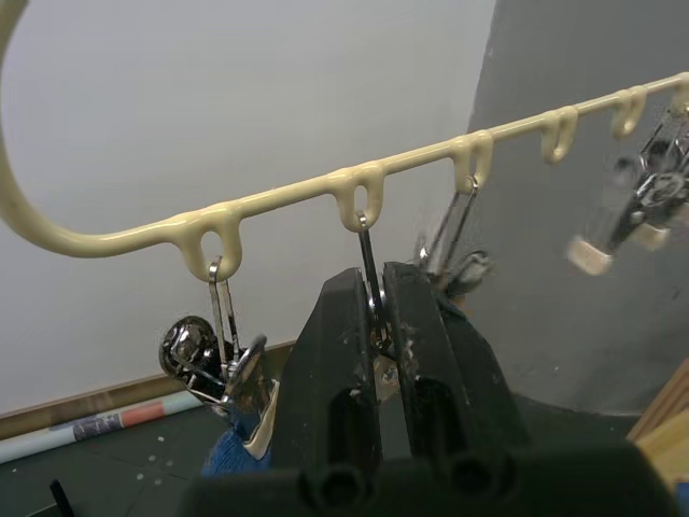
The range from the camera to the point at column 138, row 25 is 55.9 cm.
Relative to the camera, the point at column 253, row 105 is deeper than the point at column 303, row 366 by 60.8 cm.
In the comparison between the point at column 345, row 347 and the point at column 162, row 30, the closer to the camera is the point at column 345, row 347.
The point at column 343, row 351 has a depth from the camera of 7.2 cm.
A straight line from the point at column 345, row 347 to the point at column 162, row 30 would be 64.9 cm long.
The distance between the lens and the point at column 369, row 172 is 11.4 cm.
